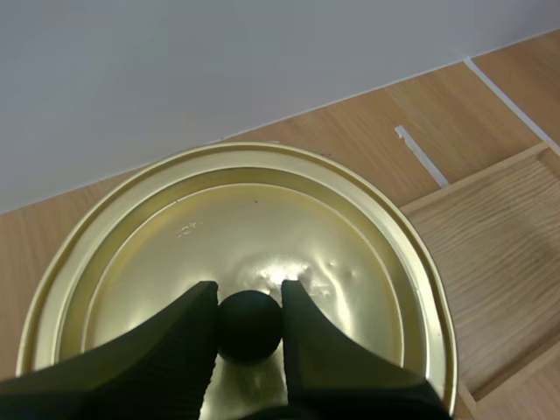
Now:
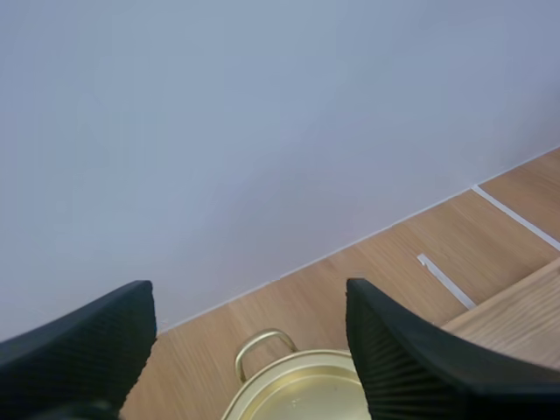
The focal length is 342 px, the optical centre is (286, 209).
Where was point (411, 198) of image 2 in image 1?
[401, 56]
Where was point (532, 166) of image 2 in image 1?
[530, 45]
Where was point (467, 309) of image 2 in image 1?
[440, 187]
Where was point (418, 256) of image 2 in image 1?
[396, 128]
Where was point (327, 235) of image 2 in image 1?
[297, 87]
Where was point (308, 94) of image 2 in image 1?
out of view
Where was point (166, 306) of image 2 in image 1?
[84, 152]
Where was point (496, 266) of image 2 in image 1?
[475, 146]
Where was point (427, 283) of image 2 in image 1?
[402, 156]
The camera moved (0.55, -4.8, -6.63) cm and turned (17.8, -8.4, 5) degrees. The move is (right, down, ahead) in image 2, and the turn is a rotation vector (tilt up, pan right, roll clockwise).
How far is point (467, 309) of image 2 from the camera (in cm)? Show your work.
In image 1: (440, 187)
Lens distortion: small
Corrected for the turn = (440, 187) rotated by (-17.8, 8.4, -5) degrees = (512, 280)
Shift in x = 512 - 467 = 45 px
Pixels from centre = 512 - 286 = 226 px
Depth = (focal length * move right - pixels from centre * move ahead) / shift = (342 * 0.55 - 226 * (-6.63)) / 45 = (188.1 - (-1498.38)) / 45 = 1686.48 / 45 = 37.5 cm
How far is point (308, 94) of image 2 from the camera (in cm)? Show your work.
In image 1: out of view, so can't triangulate
Depth: about 25.9 cm
